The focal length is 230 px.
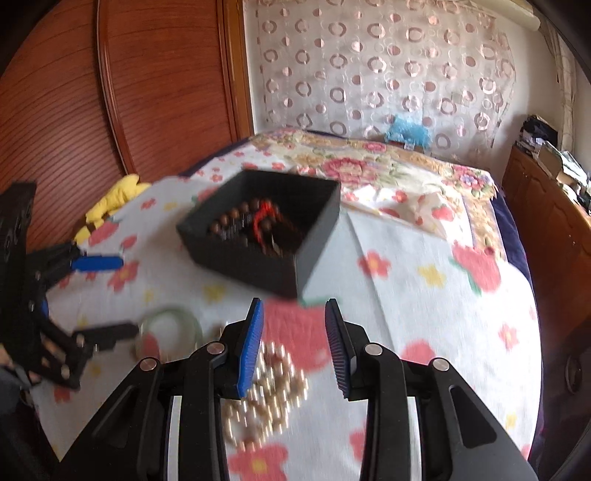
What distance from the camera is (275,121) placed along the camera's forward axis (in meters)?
2.008

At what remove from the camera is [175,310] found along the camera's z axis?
19.4 cm

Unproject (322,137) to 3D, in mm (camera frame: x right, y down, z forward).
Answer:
(170, -677, 1256)

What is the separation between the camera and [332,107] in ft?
5.569

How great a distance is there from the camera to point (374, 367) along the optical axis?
6.7 centimetres

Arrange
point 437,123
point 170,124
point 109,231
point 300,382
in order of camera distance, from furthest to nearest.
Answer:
point 437,123 > point 170,124 > point 109,231 > point 300,382

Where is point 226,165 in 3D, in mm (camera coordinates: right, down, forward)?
(-299, -366, 919)

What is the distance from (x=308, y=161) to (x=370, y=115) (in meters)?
1.079

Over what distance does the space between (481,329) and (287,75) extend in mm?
2224

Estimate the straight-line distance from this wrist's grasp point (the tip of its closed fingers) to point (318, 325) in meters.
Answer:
0.060

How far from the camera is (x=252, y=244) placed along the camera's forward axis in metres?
0.222

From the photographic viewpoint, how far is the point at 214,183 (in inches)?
14.47

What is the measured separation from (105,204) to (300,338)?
0.659 metres

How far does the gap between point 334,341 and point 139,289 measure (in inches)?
9.02

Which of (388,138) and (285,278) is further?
(388,138)

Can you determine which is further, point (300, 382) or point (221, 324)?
point (221, 324)

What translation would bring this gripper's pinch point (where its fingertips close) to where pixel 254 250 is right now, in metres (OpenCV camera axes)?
(-0.031, -0.036, 0.036)

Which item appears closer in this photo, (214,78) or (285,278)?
(285,278)

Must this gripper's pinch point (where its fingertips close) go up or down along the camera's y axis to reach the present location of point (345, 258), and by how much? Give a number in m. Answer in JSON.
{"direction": "up", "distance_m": 0.027}

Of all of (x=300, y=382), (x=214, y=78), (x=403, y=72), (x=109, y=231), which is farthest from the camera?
(x=403, y=72)

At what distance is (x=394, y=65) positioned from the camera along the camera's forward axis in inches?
48.05

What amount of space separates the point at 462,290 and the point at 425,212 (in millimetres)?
520

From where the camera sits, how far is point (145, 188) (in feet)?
1.928

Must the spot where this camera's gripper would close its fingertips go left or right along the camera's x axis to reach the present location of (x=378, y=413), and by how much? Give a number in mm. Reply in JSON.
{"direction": "right", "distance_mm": 22}

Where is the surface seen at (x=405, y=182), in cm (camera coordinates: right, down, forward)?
(48.6, -29.2, 88.5)

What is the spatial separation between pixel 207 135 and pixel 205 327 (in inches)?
45.61

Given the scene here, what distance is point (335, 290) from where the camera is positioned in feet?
0.669
